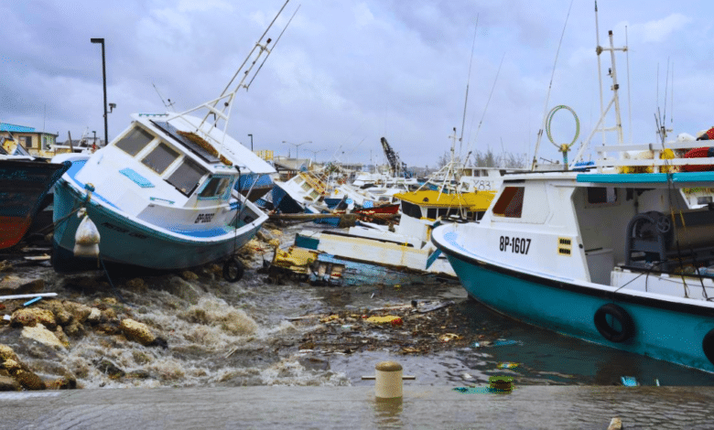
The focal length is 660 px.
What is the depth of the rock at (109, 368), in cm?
857.0
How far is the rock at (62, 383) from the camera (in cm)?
737.1
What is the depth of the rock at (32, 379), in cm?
691.8
